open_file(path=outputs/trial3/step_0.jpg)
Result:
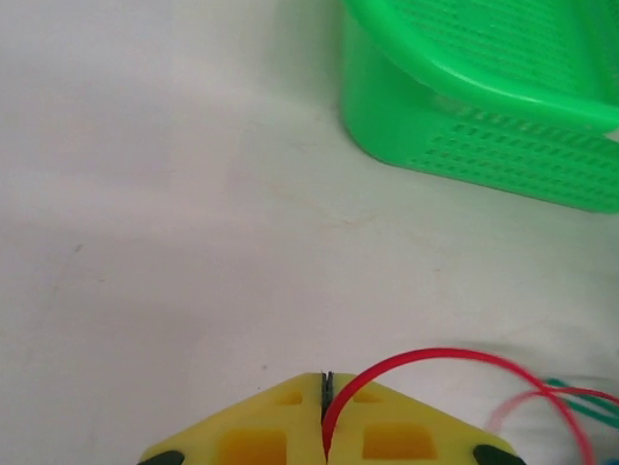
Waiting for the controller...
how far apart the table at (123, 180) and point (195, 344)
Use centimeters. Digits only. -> 8.1
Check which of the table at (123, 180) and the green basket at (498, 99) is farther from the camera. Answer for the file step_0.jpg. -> table
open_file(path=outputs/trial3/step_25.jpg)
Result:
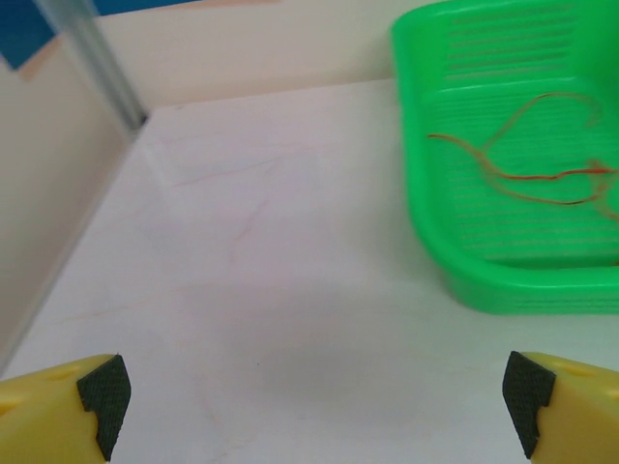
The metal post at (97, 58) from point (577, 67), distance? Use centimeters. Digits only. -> 60.0
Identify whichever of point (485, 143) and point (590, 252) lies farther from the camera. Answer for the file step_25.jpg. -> point (485, 143)
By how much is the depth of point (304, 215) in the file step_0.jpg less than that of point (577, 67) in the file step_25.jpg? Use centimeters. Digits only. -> 19.9
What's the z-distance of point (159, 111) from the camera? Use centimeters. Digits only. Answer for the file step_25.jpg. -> 56.3
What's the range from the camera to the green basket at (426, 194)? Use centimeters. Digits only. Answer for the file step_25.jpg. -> 24.2
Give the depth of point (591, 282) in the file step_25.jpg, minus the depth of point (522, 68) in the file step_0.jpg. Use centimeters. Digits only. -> -13.7
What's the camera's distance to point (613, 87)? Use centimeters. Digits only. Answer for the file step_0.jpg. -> 32.3
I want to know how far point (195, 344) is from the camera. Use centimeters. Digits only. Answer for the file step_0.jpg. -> 18.6
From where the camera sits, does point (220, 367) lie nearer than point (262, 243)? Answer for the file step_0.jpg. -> yes
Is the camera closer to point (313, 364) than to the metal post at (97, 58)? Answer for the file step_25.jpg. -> yes
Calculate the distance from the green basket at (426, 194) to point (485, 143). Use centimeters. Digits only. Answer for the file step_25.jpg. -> 19.9
